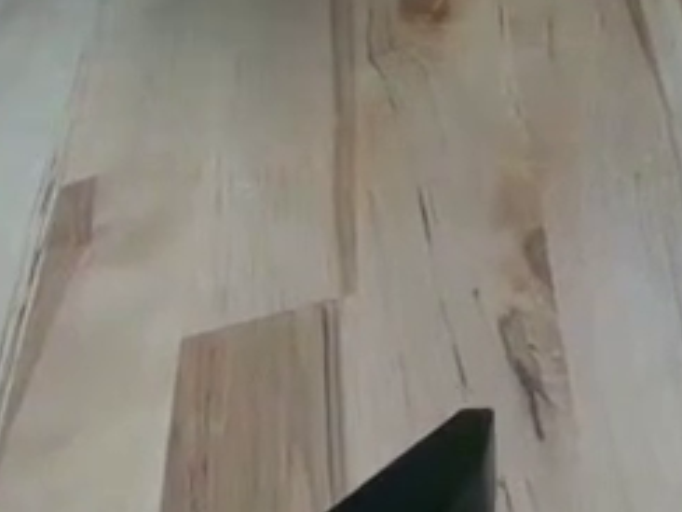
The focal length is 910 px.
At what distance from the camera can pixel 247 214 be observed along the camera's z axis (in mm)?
240

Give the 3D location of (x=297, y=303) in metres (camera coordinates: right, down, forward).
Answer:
(-0.009, 0.011, 0.215)

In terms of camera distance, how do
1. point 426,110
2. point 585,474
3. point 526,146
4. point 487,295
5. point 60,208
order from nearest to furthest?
point 585,474
point 487,295
point 526,146
point 426,110
point 60,208

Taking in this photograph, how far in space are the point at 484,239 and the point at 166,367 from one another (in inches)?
3.06

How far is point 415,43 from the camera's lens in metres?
0.254

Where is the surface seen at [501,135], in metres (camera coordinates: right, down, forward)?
(0.039, -0.029, 0.220)

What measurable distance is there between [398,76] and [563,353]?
10.1cm

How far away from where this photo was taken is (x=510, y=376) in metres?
0.179

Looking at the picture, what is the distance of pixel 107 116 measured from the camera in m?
0.290

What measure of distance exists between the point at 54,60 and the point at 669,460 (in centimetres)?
24.2

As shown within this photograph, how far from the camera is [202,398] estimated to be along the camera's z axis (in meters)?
0.210

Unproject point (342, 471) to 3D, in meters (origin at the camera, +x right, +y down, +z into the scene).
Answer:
(0.001, 0.042, 0.184)

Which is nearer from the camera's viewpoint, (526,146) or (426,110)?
(526,146)

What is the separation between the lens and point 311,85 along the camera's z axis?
26.1 centimetres

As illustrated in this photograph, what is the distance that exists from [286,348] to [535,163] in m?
0.070

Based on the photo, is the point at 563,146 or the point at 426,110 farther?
the point at 426,110

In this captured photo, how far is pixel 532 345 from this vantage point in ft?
0.595

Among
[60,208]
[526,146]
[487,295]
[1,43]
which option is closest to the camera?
[487,295]

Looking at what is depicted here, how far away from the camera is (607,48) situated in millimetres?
223

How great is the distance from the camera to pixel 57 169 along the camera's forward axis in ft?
0.931

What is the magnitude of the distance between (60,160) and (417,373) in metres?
0.143

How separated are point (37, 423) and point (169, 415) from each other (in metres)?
0.034

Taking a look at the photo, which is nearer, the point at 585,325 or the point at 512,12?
the point at 585,325
